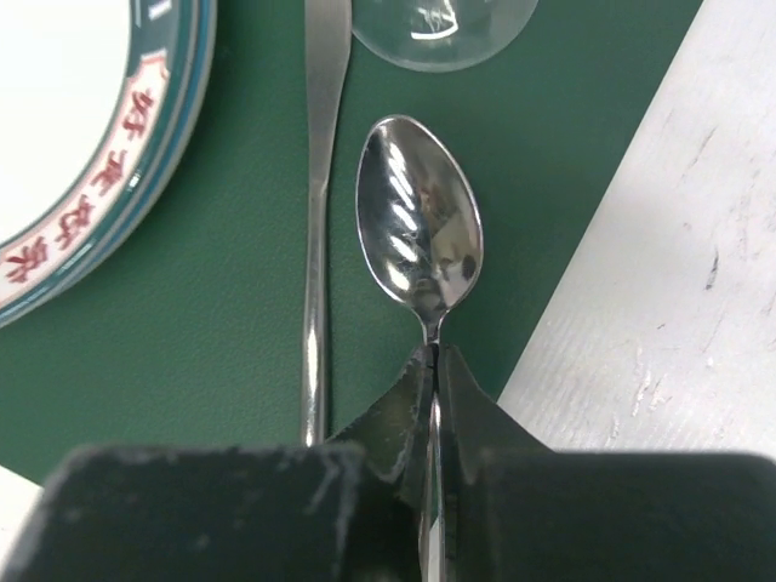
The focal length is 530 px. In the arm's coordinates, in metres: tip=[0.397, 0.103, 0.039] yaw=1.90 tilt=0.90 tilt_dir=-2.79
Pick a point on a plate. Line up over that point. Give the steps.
Plate: at (67, 81)
Spot straight below the gripper: (439, 351)
Offset right in the picture ≈ -0.120 m
Offset up in the picture ≈ 0.088 m
Picture right, in the arm's axes = (cos(yaw), sin(yaw)) = (cos(1.90), sin(1.90)) = (-0.323, 0.946)
Picture up, in the arm's axes = (-sin(yaw), cos(yaw)) = (-0.946, -0.323)
Move = offset right × picture right + offset up × picture up = -0.120 × (-0.323, 0.946) + 0.088 × (-0.946, -0.323) = (-0.044, -0.142) m
Goal = tip + move = (0.397, 0.103) + (-0.044, -0.142) = (0.353, -0.039) m
Distance to move = √((-0.044)² + (-0.142)²) = 0.149 m
Lined up already (within 0.02 m)? 0.149 ≥ 0.02, so no
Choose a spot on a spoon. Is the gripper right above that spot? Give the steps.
Spoon: at (420, 229)
Spot straight below the gripper: (439, 351)
Offset right in the picture ≈ -0.004 m
Offset up in the picture ≈ 0.036 m
Picture right, in the arm's axes = (cos(yaw), sin(yaw)) = (cos(1.90), sin(1.90)) = (-0.323, 0.946)
Picture up, in the arm's axes = (-sin(yaw), cos(yaw)) = (-0.946, -0.323)
Move = offset right × picture right + offset up × picture up = -0.004 × (-0.323, 0.946) + 0.036 × (-0.946, -0.323) = (-0.033, -0.015) m
Goal = tip + move = (0.397, 0.103) + (-0.033, -0.015) = (0.364, 0.088) m
Distance to move = √((-0.033)² + (-0.015)²) = 0.036 m
Lined up (within 0.02 m)? 0.036 ≥ 0.02, so no
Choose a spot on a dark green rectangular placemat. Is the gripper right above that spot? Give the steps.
Dark green rectangular placemat: at (152, 358)
Spot straight below the gripper: (439, 351)
Offset right in the picture ≈ -0.097 m
Offset up in the picture ≈ -0.002 m
Picture right, in the arm's axes = (cos(yaw), sin(yaw)) = (cos(1.90), sin(1.90)) = (-0.323, 0.946)
Picture up, in the arm's axes = (-sin(yaw), cos(yaw)) = (-0.946, -0.323)
Move = offset right × picture right + offset up × picture up = -0.097 × (-0.323, 0.946) + (-0.002) × (-0.946, -0.323) = (0.033, -0.091) m
Goal = tip + move = (0.397, 0.103) + (0.033, -0.091) = (0.430, 0.012) m
Distance to move = √(0.033² + (-0.091)²) = 0.097 m
Lined up (within 0.02 m)? 0.097 ≥ 0.02, so no
